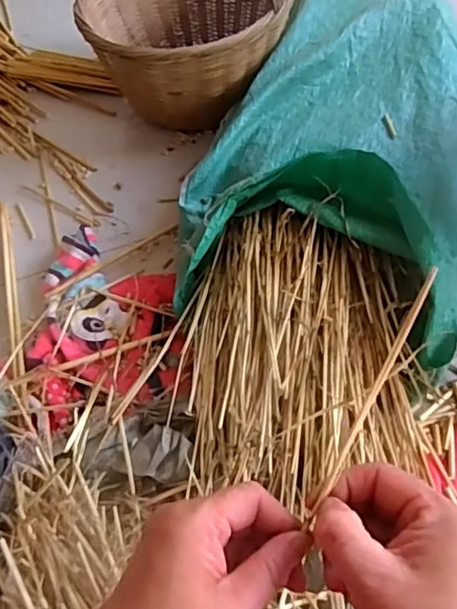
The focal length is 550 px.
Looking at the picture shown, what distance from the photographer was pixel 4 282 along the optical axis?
3.169ft

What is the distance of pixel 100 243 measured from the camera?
996mm

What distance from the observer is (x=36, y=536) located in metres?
0.62

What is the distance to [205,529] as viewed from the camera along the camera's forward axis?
0.919ft

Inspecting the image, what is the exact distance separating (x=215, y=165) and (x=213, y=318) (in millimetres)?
281

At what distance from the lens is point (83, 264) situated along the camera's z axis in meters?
0.95

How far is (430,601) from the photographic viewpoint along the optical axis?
0.25m

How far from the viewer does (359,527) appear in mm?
271

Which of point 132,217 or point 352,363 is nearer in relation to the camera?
point 352,363

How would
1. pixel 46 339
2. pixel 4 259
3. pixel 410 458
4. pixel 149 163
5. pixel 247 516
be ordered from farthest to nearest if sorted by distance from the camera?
pixel 149 163
pixel 4 259
pixel 46 339
pixel 410 458
pixel 247 516

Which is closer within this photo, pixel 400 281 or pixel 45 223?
pixel 400 281

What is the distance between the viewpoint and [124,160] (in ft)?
3.67

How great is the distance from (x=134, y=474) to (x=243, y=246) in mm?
348

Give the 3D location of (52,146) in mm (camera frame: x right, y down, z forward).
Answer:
(-378, -341, 1152)

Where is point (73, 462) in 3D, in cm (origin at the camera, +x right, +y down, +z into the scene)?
(-19.8, 20.1, 71.0)

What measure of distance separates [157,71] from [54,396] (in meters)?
0.56

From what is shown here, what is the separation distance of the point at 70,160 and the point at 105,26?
295mm

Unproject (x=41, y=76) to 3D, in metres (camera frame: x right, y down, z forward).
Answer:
(-0.442, -0.538, 1.252)

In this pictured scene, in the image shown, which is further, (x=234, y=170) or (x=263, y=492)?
(x=234, y=170)

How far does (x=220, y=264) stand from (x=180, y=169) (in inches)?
14.30

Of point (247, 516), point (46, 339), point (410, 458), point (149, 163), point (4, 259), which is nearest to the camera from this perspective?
point (247, 516)

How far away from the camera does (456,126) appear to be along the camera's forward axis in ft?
2.87

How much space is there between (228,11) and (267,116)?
448mm
